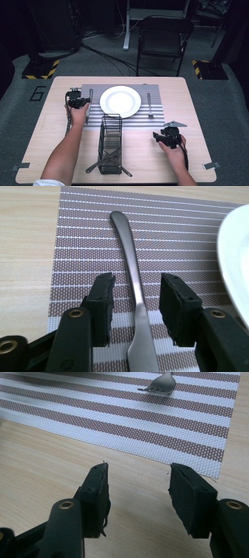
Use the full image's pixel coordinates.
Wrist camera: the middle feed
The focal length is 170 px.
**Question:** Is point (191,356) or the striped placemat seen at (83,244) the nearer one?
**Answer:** Point (191,356) is the nearer one.

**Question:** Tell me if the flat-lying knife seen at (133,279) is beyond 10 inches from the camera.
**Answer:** no

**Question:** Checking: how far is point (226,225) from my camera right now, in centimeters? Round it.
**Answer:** Around 16 centimeters.

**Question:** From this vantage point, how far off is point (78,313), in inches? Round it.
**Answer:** Its depth is about 3 inches.

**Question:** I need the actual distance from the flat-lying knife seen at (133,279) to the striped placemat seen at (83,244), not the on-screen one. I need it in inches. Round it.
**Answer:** Close to 2 inches.

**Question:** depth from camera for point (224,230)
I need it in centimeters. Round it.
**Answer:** That's 15 centimeters.

